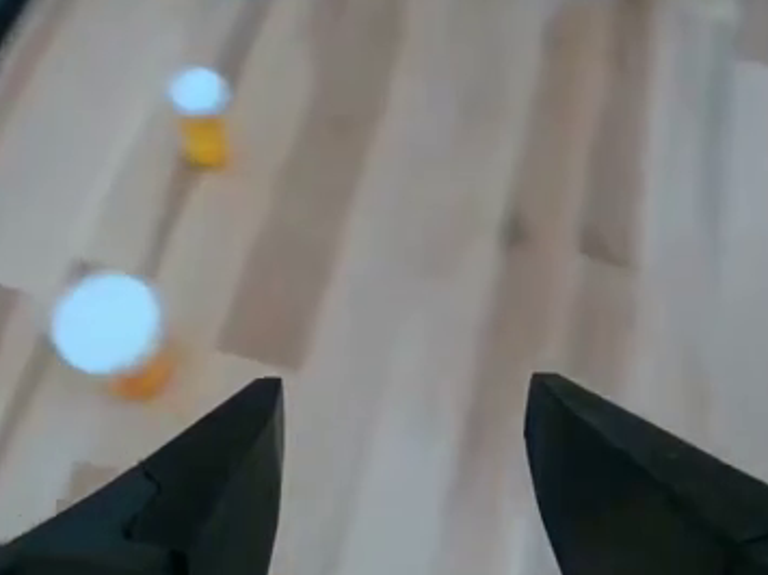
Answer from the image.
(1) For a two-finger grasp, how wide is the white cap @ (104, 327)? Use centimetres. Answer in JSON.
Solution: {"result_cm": 4.5}
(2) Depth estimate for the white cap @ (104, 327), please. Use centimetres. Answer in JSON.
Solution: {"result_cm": 29.8}
